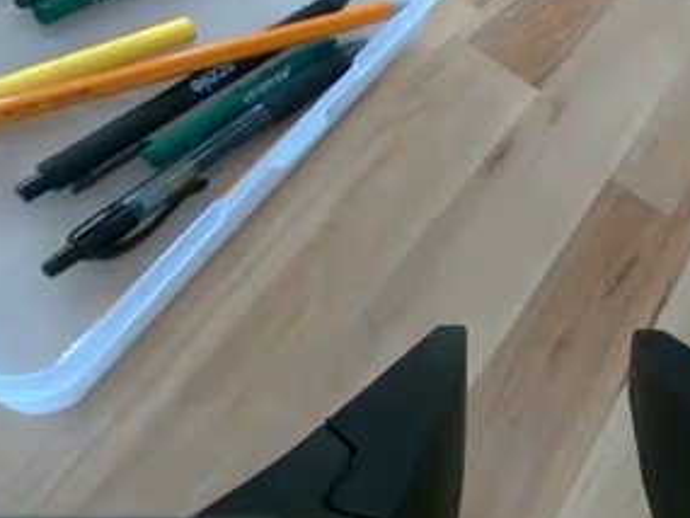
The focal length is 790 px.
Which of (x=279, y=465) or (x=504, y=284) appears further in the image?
(x=504, y=284)

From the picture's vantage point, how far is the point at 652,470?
92 mm

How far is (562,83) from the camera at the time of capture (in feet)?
1.09

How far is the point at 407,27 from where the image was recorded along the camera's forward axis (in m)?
0.30

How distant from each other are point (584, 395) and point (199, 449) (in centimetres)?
12.4

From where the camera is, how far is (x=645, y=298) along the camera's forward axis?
28.3 centimetres

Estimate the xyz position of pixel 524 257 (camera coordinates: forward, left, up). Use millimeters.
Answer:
(285, -67, 0)

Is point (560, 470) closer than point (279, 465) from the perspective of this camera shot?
No

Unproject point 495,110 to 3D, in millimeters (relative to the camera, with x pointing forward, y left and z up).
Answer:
(319, -63, 62)

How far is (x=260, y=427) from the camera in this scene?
0.24 meters

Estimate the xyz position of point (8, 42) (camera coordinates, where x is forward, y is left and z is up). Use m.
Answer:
(0.294, 0.114, 0.075)

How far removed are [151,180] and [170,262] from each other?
3.2 cm

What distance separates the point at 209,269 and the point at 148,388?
43 millimetres

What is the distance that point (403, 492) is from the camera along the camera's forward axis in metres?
0.07

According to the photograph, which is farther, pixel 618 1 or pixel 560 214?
pixel 618 1

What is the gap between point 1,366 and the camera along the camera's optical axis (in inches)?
9.69

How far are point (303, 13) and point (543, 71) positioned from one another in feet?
0.34

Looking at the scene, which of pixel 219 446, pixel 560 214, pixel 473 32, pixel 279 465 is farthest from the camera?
pixel 473 32

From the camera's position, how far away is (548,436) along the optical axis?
0.25 metres

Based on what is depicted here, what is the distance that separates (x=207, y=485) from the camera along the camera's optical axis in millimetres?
236

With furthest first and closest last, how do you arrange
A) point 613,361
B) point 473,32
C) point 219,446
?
point 473,32 → point 613,361 → point 219,446

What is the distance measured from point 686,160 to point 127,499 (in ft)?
0.82

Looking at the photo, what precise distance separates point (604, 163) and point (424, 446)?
264 millimetres
